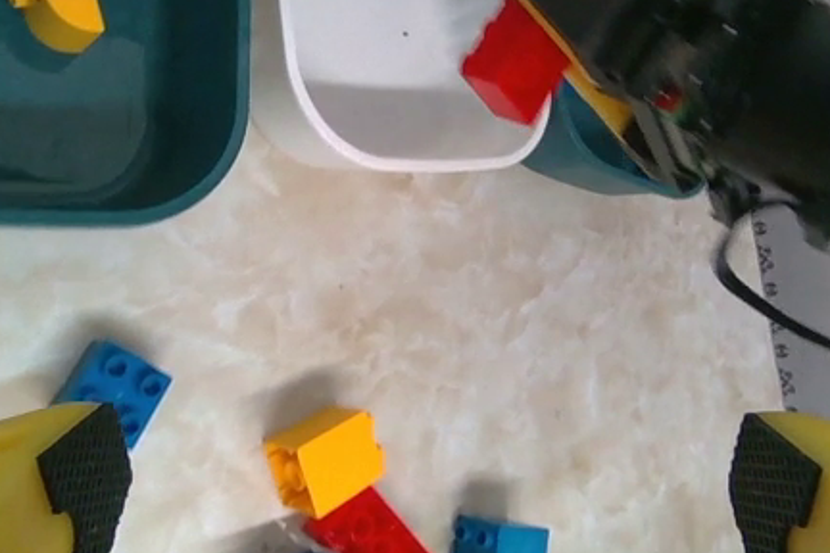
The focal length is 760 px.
If the blue lego at pixel x=114, y=375 is the target, is a leftward correction in the camera view the wrong move?
Answer: no
To reach the red lego at pixel x=366, y=532 starting at the blue lego at pixel x=114, y=375, which would be the wrong way to move in the image, left or right?
Answer: left
